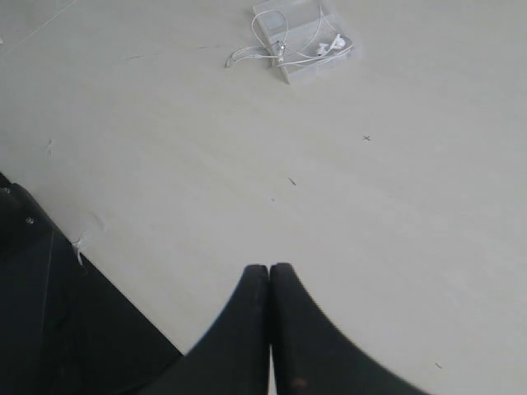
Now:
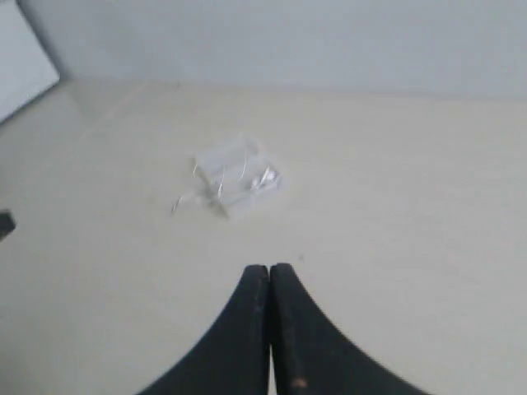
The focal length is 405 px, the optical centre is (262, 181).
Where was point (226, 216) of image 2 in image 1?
[286, 83]
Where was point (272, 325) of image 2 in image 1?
on the gripper
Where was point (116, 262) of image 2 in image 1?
[165, 112]
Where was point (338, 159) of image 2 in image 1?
[425, 34]
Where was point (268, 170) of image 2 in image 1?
[339, 38]
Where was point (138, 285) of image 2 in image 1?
[188, 141]
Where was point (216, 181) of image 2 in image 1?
[278, 40]
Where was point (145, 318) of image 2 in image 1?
[195, 175]
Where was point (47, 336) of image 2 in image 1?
[97, 175]
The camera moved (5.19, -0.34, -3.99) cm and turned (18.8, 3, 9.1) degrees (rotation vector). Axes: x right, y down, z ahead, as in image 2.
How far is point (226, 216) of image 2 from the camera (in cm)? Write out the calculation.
Same point in image 1: (286, 83)
Lens distortion: small
With the camera's turn undone = (286, 83) rotated by (-18.8, -3, -9.1) degrees = (259, 217)
Disparity in x = 259 − 226 = 33 px
Pixels from centre = 259 − 262 = -3 px
Depth = (focal length × move right − pixels from centre × move ahead) / disparity = (405 × 5.19 − (-3) × (-3.99)) / 33 = (2101.95 − 11.97) / 33 = 2089.98 / 33 = 63.3 cm
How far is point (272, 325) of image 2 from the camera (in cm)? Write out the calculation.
Same point in image 1: it moves with the camera, so can't triangulate
Depth by eye ≈ 10.2 cm
